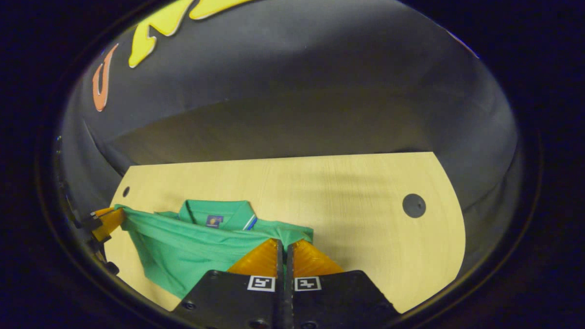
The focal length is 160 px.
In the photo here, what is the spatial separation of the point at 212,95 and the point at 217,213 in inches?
9.06

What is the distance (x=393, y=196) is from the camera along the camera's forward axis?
0.24m

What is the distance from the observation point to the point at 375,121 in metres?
0.23

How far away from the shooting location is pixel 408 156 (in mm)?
301

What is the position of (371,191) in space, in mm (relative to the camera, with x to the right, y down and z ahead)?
(150, 56, 261)

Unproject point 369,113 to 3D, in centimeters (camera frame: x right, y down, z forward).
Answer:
(12.1, -9.0, 21.1)

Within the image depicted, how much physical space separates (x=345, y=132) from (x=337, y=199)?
0.444ft

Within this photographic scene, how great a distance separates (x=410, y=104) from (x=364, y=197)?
202 mm

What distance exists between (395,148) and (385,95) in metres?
0.18

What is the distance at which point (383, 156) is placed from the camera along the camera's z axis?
31.3cm

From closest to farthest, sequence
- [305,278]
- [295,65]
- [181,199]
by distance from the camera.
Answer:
[305,278] < [295,65] < [181,199]

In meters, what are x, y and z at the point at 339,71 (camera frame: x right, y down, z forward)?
(0.058, -0.127, 0.149)

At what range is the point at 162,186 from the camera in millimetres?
315

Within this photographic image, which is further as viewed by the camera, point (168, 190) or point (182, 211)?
point (168, 190)

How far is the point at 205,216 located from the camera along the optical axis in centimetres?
25.2

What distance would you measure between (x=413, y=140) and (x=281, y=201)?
12.54 inches

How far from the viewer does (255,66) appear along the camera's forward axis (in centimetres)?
14.6

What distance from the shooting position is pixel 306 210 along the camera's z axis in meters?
0.25

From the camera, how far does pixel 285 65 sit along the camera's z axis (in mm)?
146

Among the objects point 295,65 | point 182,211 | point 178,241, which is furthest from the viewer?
point 182,211

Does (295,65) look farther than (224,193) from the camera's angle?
No

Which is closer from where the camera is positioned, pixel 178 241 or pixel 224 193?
pixel 178 241

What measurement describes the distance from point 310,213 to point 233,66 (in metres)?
0.27
